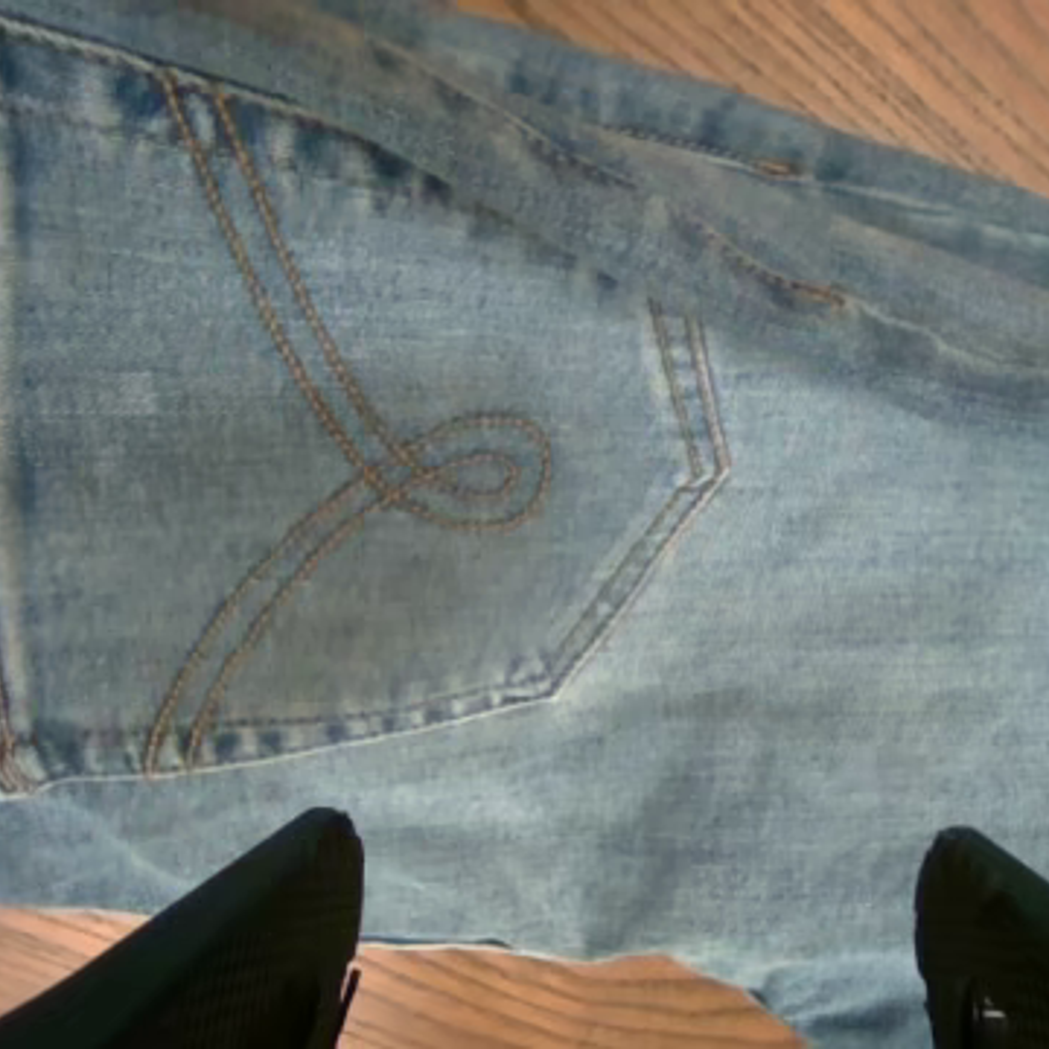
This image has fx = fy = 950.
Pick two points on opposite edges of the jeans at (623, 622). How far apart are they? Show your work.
Physical size ≈ 21.8 cm
Endpoints: (573, 952), (705, 88)
Apparent size = sqrt((705 - 573)^2 + (952 - 88)^2) = 874 px
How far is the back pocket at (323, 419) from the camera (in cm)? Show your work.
Physical size ≈ 14.0 cm
Endpoints: (313, 117), (334, 743)
Apparent size = sqrt((334 - 313)^2 + (743 - 117)^2) = 626 px
Depth = focal length * physical size / apparent size = 950 * 14.0 / 626 = 21.2 cm
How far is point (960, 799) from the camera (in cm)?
27.1
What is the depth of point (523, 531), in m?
0.23
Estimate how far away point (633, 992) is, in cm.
26.7
